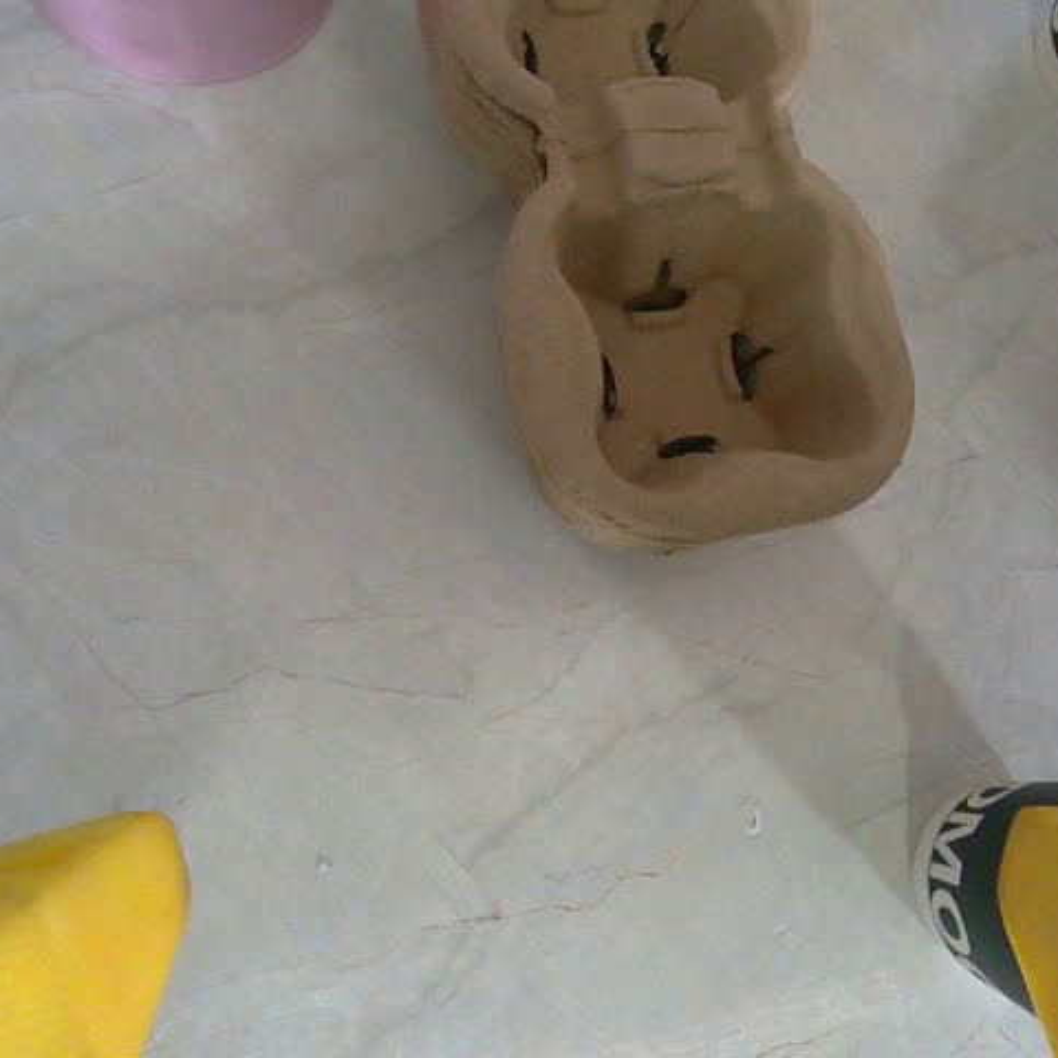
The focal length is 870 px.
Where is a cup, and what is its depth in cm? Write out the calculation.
Pixel: (188, 42)
Edges: (71, 41), (307, 41)
Size in the image = 307 − 71 = 236 px
Actual size ≈ 7.4 cm
Distance = focal length × actual size / size in the image = 870 × 7.4 / 236 = 27.3 cm
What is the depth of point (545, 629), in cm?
28.2
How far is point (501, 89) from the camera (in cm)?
22.5
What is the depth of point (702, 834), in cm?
28.1
